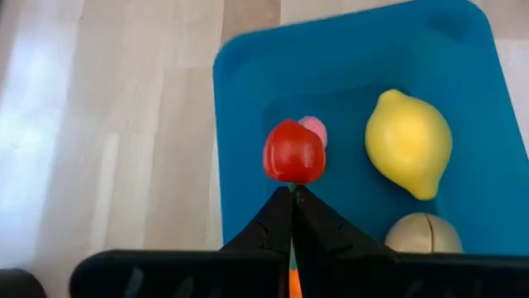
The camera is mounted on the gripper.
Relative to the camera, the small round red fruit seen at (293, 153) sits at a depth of 9.6 cm.
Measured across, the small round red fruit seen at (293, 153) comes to 2.4 cm.
